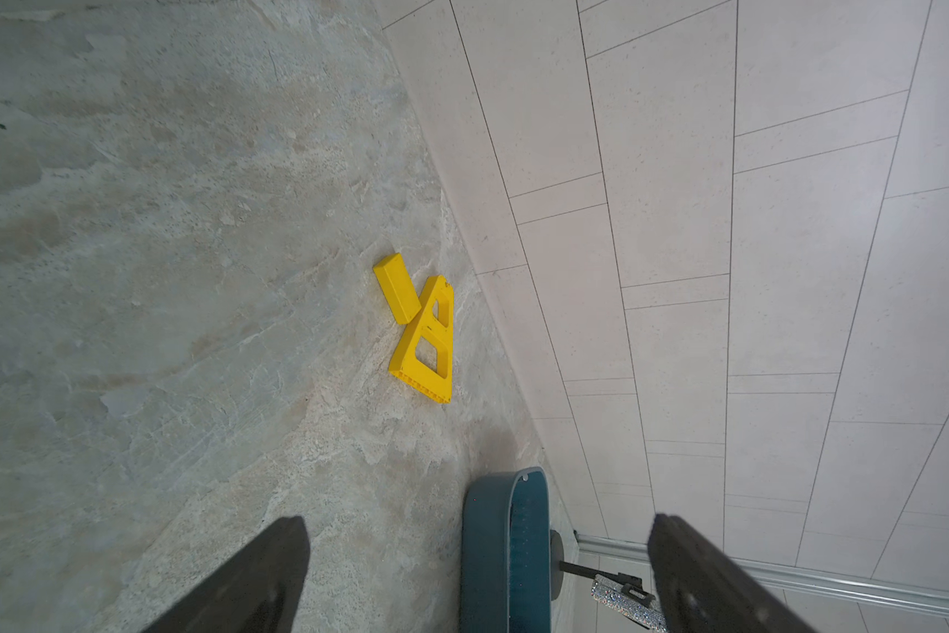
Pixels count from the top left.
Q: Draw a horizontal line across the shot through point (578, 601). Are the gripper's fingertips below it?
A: no
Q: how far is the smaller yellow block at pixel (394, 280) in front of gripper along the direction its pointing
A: 10.4 inches
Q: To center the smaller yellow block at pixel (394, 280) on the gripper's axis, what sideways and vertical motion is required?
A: left: 3.2 inches, then down: 1.6 inches
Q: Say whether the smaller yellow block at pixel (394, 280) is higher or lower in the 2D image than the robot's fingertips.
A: higher
